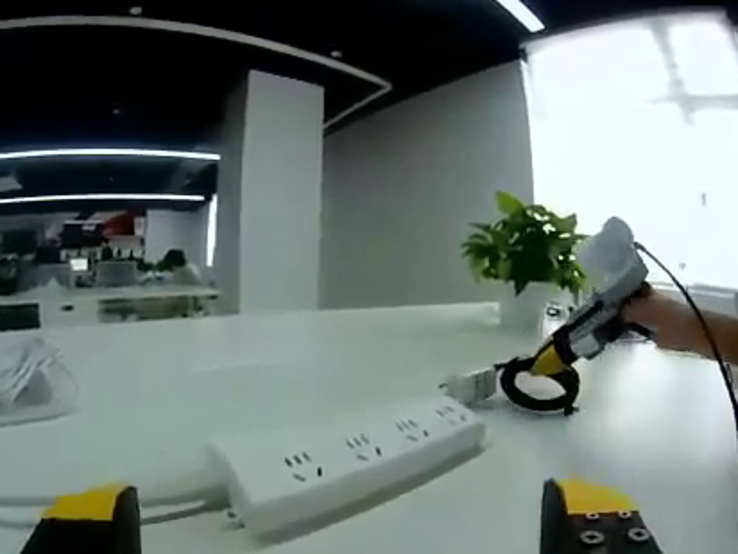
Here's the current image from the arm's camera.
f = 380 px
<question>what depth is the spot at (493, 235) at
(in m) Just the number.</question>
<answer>1.04</answer>
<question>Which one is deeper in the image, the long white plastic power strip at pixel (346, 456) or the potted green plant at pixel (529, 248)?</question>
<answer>potted green plant</answer>
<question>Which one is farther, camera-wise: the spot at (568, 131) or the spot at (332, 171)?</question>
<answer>spot at (332, 171)</answer>
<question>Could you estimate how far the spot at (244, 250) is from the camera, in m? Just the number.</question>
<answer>2.63</answer>
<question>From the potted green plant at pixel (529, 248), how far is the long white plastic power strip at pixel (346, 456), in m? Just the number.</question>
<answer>0.85</answer>
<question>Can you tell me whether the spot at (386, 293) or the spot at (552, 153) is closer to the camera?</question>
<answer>spot at (552, 153)</answer>
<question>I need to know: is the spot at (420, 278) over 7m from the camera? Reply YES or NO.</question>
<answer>NO</answer>
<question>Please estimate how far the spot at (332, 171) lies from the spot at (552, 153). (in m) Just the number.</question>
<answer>2.45</answer>
